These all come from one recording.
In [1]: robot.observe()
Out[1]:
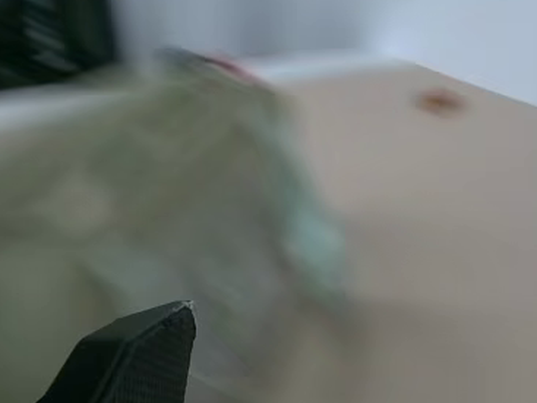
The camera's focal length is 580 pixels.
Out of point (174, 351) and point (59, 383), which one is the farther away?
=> point (174, 351)
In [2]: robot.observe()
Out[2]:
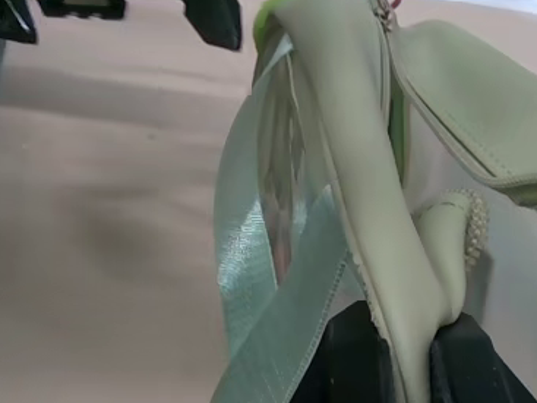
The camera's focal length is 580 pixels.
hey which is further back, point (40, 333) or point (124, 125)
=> point (124, 125)
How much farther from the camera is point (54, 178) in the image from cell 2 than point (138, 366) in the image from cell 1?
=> 30.0 cm
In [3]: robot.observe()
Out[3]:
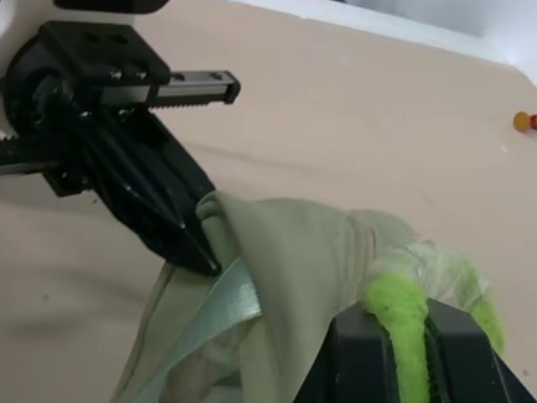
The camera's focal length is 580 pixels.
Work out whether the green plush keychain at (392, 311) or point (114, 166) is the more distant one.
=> point (114, 166)
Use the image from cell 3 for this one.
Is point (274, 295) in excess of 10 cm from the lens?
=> yes
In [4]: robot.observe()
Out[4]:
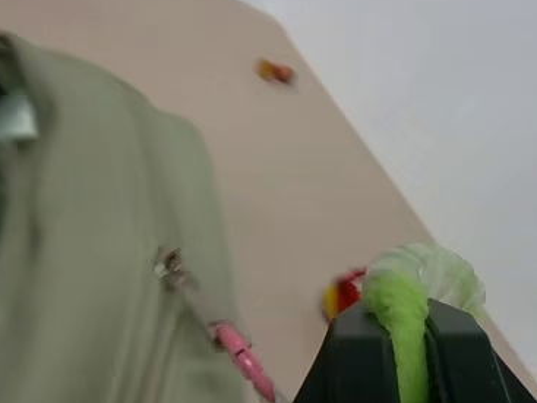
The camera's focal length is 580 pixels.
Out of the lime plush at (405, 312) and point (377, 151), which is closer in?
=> the lime plush at (405, 312)
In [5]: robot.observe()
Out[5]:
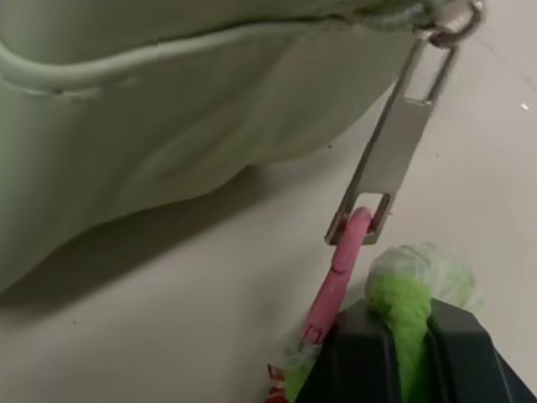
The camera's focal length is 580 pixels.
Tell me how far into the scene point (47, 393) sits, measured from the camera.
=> 11.1 cm
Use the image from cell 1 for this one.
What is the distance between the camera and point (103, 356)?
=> 7.5 cm
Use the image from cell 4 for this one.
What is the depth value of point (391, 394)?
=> 6.4 cm
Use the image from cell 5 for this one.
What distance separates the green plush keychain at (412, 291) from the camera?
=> 8.2 cm
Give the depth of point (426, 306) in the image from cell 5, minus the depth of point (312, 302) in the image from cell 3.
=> -3.9 cm
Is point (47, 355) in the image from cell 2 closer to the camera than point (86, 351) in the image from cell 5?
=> no
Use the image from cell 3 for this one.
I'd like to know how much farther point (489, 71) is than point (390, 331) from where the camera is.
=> 77.7 cm
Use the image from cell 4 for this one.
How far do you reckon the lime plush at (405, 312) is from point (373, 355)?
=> 1.2 cm
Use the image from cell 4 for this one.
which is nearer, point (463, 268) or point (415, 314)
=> point (415, 314)
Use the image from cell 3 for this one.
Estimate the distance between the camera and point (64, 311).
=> 31.9 cm
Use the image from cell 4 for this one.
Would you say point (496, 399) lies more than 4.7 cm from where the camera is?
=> yes
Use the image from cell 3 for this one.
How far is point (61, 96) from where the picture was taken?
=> 22.4 cm
